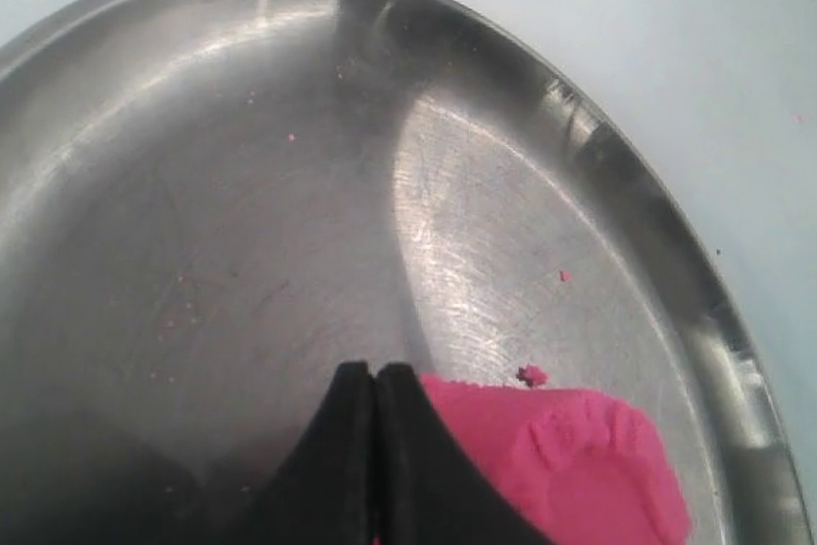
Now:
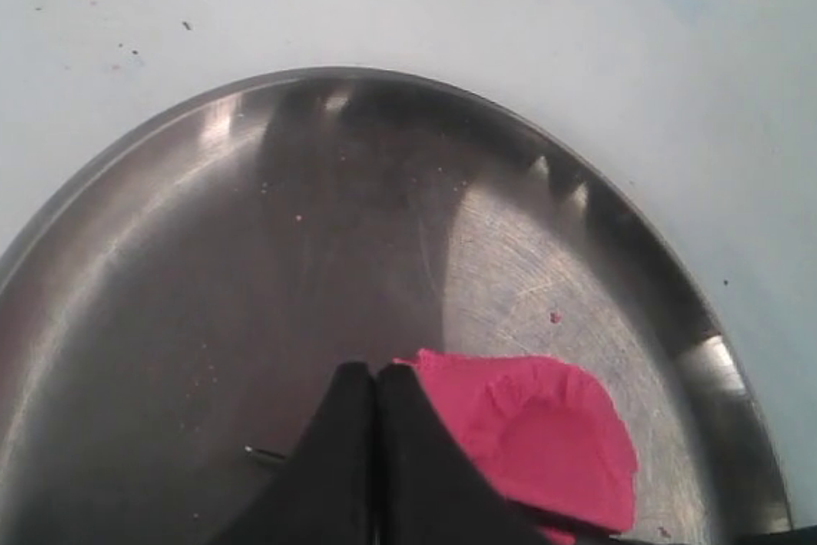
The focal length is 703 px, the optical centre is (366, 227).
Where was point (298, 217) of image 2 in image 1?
[291, 136]
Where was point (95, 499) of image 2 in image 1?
[38, 469]
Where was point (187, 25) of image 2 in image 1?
out of view
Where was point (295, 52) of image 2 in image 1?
out of view
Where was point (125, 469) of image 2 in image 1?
[79, 430]
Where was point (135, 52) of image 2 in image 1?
out of view
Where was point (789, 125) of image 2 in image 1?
[763, 99]
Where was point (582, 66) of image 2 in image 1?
[578, 13]
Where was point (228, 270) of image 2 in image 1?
[209, 190]
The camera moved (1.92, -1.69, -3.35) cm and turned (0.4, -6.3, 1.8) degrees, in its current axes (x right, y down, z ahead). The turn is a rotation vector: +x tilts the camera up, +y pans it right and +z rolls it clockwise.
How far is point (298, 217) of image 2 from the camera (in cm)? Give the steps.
Same point in image 1: (291, 136)
Lens distortion: small
Without the rotation = (291, 136) rotated by (-0.4, 6.3, -1.8) degrees = (366, 143)
Parallax in y = 143 - 217 = -74 px
Pixels from centre = 143 - 227 = -84 px
Depth = (focal length * move down - pixels from centre * move ahead) / parallax = (703 * (-1.69) - (-84) * (-3.35)) / (-74) = (-1188.07 - 281.4) / (-74) = -1469.47 / (-74) = 19.9 cm
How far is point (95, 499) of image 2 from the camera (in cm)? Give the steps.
Same point in image 1: (38, 469)
Lens distortion: small
Without the rotation = (38, 469) rotated by (-0.4, 6.3, -1.8) degrees = (135, 473)
Parallax in x = 135 - 95 = 40 px
Pixels from centre = 135 - 366 = -231 px
Depth = (focal length * move right - pixels from centre * move ahead) / parallax = (703 * 1.92 - (-231) * (-3.35)) / 40 = (1349.76 - 773.85) / 40 = 575.91 / 40 = 14.4 cm
